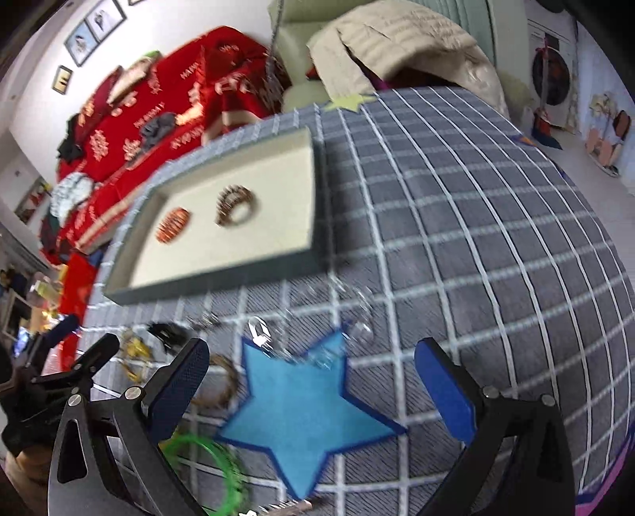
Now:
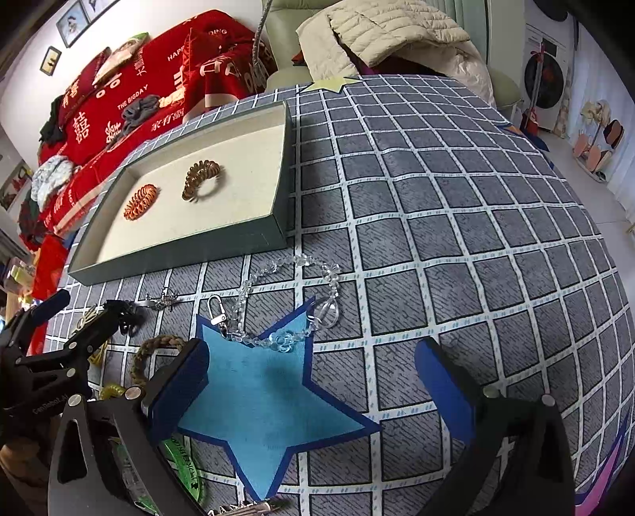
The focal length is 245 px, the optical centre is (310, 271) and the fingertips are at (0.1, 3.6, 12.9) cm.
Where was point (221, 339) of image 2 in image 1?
[265, 358]
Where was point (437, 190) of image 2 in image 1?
[455, 211]
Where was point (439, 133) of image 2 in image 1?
[456, 152]
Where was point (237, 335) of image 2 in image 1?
[280, 354]
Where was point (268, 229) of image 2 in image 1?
[303, 256]
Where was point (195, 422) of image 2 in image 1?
[241, 433]
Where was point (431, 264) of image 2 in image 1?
[450, 283]
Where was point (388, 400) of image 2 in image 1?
[414, 407]
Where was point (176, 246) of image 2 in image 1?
[217, 274]
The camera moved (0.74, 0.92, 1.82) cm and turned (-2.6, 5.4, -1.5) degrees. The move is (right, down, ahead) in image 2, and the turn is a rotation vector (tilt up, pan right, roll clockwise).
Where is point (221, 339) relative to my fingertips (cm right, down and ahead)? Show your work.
In image 1: (265, 358)
Lens distortion: too large to triangulate
Depth by eye ≈ 15.0 cm
Right of the camera ≈ -5.9 cm
Down from the camera ≈ 4.5 cm
From the fingertips = (right, down, depth) − fingertips = (-5.9, 4.5, 15.0) − (0.1, 3.6, 12.9) = (-6.0, 0.9, 2.1) cm
Would closing now pinch that exact spot? no
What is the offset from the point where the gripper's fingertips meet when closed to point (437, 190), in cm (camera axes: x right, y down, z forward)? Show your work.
In image 1: (455, 211)
Lens distortion: too large to triangulate
Depth by eye ≈ 17.4 cm
Right of the camera ≈ 10.4 cm
Down from the camera ≈ -6.7 cm
From the fingertips = (right, down, depth) − fingertips = (10.4, -6.7, 17.4) − (0.1, 3.6, 12.9) = (10.3, -10.3, 4.5) cm
Would closing now pinch that exact spot? no
